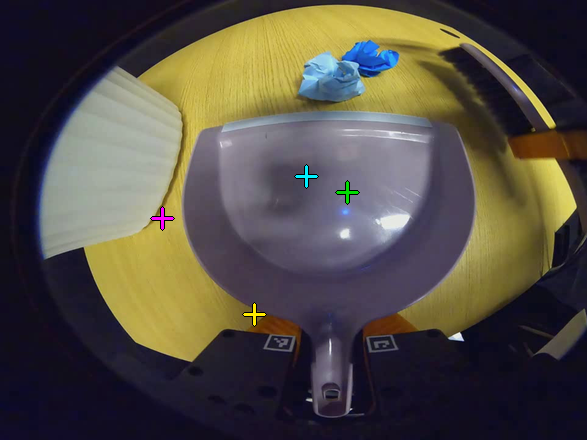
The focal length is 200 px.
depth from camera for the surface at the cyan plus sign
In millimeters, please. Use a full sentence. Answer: The surface at the cyan plus sign appears at a camera distance of 147 millimeters.
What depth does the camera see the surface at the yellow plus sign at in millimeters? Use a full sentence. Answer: The distance from the camera to the surface at the yellow plus sign is 184 millimeters.
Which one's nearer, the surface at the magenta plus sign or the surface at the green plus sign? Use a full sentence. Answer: Comparing how far the surface at the magenta plus sign and the surface at the green plus sign are from the camera, the nearer is the surface at the green plus sign.
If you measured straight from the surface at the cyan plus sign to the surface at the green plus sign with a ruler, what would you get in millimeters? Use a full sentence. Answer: From the surface at the cyan plus sign to the surface at the green plus sign it is 34 millimeters.
